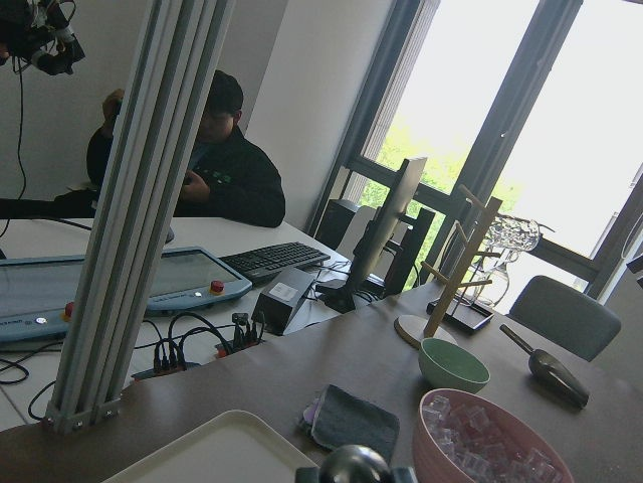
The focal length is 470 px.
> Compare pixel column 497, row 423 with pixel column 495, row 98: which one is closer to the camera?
I'd say pixel column 497, row 423.
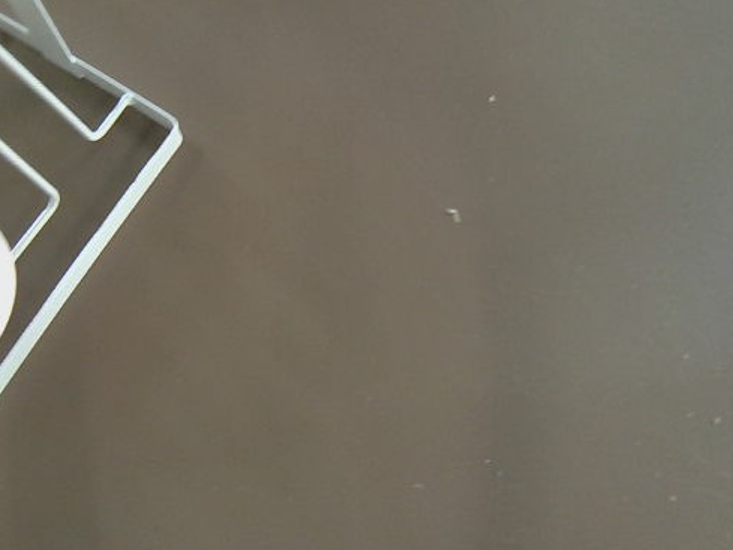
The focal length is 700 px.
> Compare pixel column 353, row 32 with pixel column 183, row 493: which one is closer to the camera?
I'd say pixel column 183, row 493.
